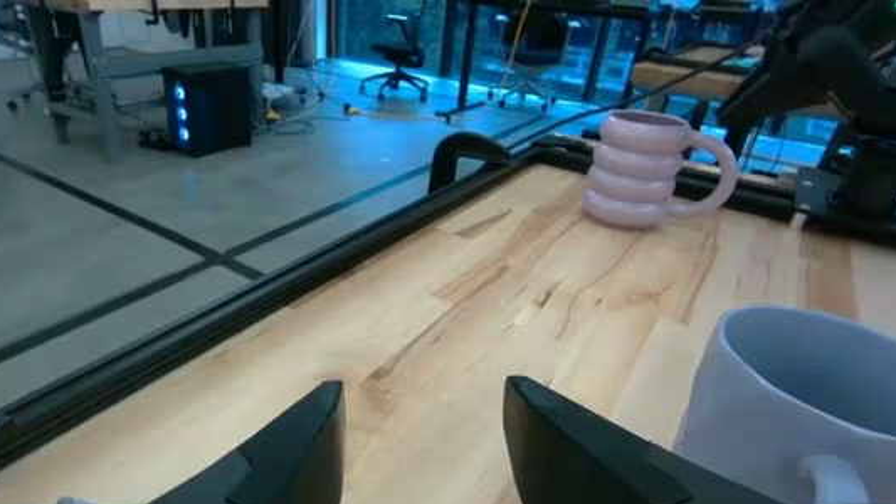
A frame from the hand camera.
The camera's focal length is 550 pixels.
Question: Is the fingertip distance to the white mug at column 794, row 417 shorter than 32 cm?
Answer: Yes

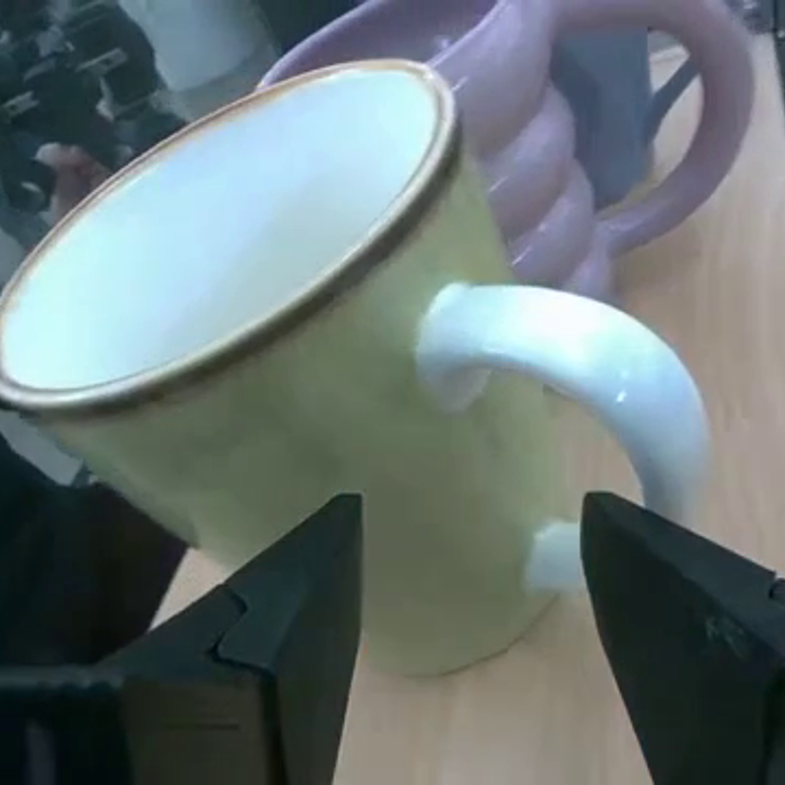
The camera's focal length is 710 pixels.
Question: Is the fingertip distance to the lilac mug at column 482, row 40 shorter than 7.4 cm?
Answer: No

